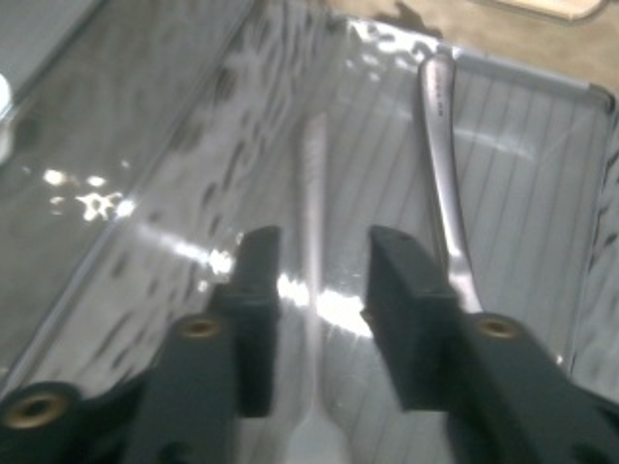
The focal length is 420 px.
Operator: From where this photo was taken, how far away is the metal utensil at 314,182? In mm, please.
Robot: 198 mm
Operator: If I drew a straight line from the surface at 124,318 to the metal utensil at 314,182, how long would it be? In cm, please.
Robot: 10.3 cm
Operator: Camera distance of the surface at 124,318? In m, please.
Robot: 0.173 m
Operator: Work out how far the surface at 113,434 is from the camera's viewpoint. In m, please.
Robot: 0.059 m
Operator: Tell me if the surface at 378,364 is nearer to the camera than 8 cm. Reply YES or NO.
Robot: NO
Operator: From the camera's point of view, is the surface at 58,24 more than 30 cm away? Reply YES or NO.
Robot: NO
